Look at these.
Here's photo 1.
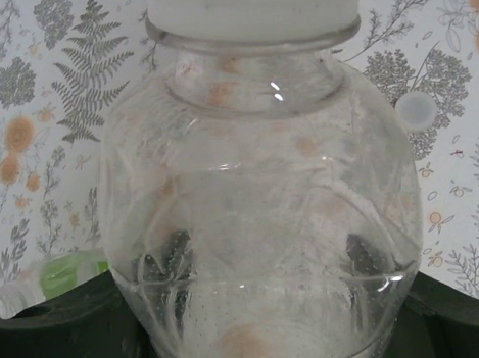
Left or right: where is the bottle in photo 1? left
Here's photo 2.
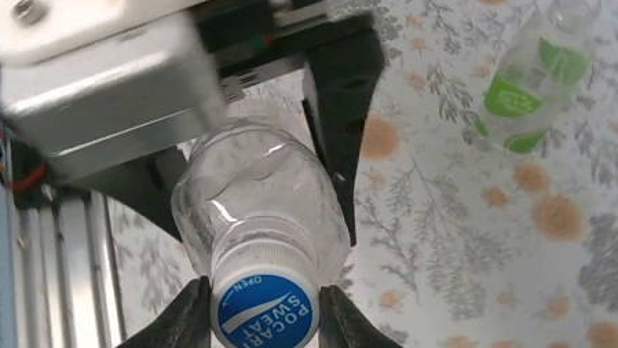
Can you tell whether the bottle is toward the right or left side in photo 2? right
